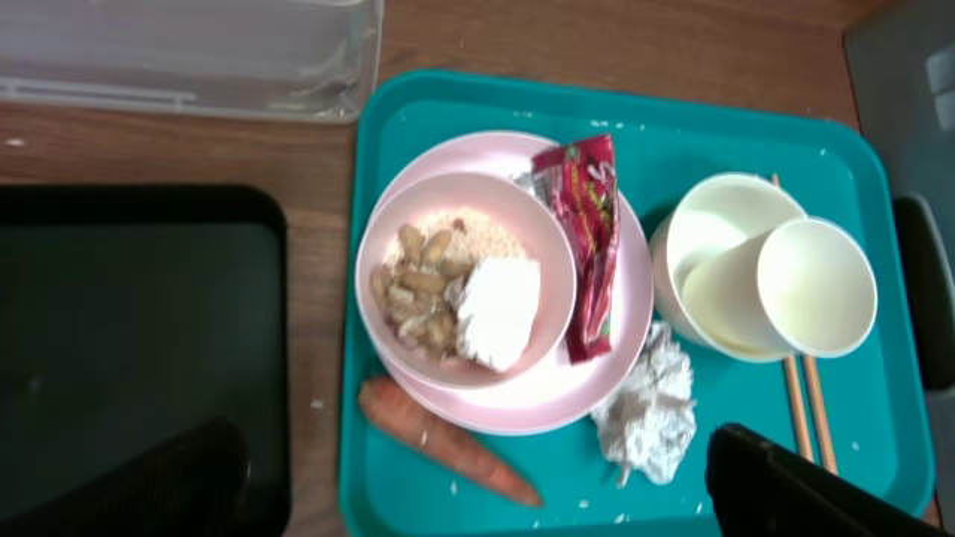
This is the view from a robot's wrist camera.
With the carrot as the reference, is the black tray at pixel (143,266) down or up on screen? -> up
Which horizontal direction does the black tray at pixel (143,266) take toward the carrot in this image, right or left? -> right
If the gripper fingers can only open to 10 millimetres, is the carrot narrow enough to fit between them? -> no
